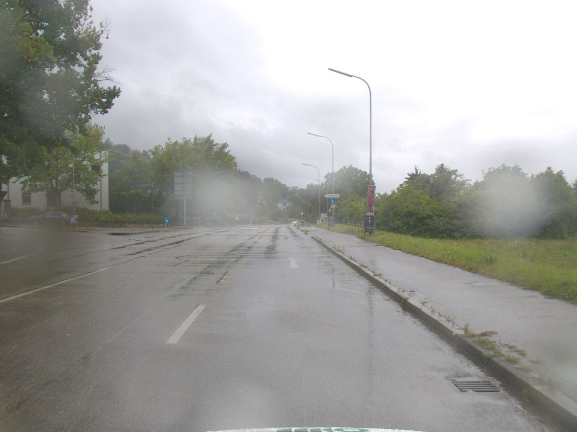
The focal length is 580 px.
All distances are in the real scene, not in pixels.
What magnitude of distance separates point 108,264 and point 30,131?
19155 millimetres

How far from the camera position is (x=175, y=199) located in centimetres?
7913

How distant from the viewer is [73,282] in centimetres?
1286

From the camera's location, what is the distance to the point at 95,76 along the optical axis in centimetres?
2937

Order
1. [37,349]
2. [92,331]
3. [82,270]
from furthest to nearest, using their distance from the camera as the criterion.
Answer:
[82,270] > [92,331] > [37,349]

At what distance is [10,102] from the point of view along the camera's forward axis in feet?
92.6

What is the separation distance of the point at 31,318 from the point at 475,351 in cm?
621

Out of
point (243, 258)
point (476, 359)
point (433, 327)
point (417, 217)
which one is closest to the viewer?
point (476, 359)

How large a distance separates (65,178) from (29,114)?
37.6 metres

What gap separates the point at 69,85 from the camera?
29.4m

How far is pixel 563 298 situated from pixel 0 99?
84.7 ft

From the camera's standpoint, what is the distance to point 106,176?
78247 mm

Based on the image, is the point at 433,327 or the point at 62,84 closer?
the point at 433,327

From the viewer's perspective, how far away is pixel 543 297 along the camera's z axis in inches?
370

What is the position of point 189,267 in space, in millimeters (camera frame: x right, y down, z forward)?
(-2763, 1373, 16277)

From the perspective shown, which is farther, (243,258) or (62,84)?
(62,84)

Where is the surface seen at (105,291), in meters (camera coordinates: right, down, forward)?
(-3.61, 1.41, 11.51)

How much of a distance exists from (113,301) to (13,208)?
72.8 metres

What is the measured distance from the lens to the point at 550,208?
78658 mm

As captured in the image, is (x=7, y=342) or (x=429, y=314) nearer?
(x=7, y=342)

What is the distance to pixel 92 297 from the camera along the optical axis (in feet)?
34.4

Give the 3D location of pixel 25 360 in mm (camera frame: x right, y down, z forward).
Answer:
(-2757, 1443, 6125)

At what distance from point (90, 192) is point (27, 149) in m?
38.5
